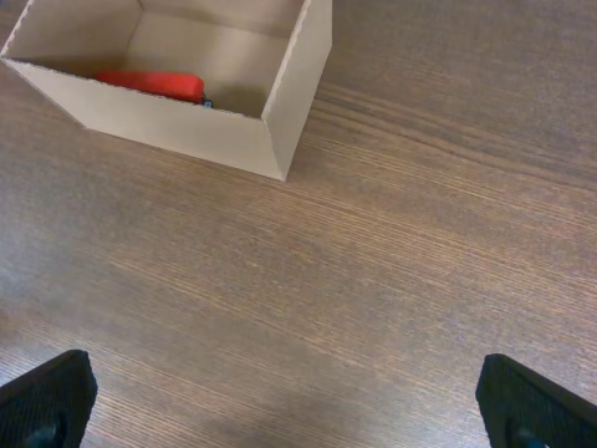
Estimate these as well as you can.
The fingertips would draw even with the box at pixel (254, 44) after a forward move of 13.0 in.
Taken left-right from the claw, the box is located 1.3 in left.
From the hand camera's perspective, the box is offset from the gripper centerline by 2.6 in up.
